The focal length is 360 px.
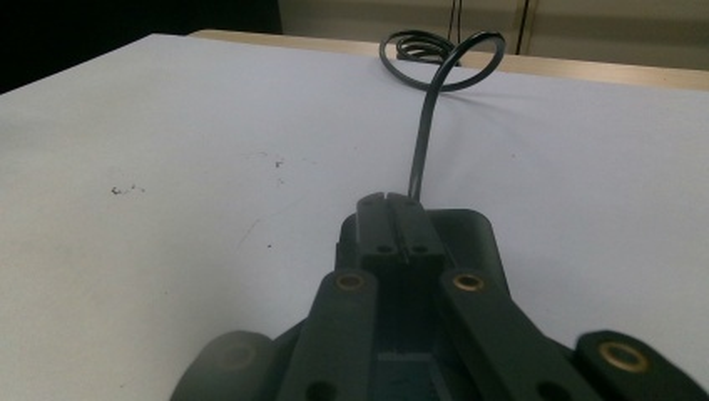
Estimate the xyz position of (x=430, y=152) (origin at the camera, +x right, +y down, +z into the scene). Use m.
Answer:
(0.059, -0.036, 0.279)

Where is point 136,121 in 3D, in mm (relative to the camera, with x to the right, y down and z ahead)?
(-227, -82, 377)

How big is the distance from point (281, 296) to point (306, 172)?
0.358 ft

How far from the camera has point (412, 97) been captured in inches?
13.73

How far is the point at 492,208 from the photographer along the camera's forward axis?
0.23m

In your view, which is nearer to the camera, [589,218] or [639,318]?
[639,318]

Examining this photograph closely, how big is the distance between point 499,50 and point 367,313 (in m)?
0.27

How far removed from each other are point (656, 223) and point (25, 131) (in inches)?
21.98

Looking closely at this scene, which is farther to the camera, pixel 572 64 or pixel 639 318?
pixel 572 64

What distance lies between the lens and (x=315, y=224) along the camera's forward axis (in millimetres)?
233

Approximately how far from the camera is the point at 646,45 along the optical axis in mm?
1128

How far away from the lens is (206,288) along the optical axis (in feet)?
0.67

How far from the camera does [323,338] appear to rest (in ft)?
0.19

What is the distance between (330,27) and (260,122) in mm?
1356

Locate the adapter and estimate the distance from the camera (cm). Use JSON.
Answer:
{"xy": [469, 228], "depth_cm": 11.8}

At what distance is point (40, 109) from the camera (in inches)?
16.77

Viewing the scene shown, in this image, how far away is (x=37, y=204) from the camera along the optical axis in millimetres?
282

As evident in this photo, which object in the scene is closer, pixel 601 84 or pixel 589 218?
pixel 589 218
